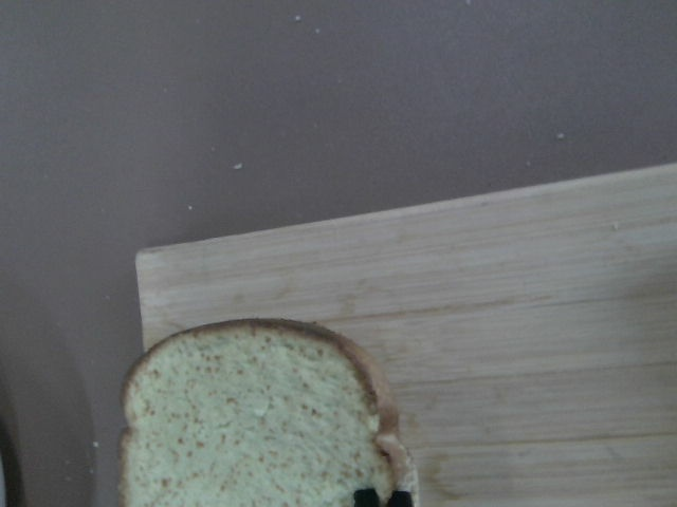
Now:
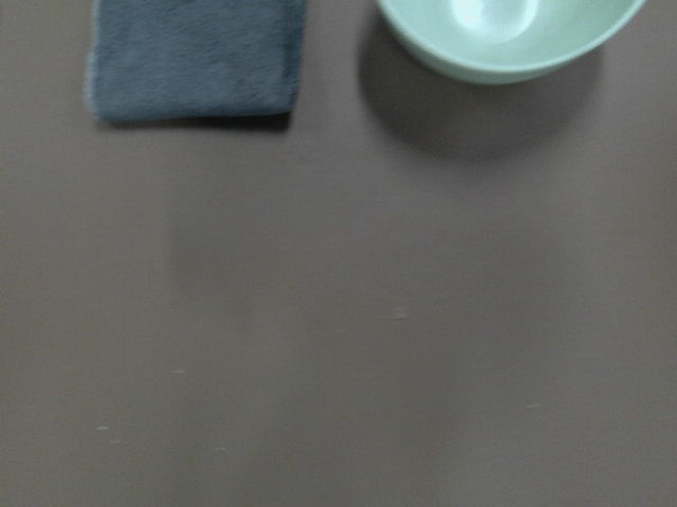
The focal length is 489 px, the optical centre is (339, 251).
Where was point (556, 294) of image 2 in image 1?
out of view
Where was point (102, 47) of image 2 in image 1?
out of view
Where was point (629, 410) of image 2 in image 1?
out of view
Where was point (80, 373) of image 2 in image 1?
out of view
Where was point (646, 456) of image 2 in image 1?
out of view
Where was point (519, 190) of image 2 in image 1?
out of view
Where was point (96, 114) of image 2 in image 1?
out of view
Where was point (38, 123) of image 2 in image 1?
out of view
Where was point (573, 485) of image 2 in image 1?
out of view
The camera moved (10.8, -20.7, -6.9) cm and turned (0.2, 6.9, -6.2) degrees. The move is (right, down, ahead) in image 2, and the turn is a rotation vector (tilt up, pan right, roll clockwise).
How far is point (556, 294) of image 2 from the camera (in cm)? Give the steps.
In image 1: out of view, so can't triangulate
Depth by eye: about 26.2 cm
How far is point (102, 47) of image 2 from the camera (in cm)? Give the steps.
In image 1: out of view, so can't triangulate
Depth by eye: about 29.3 cm
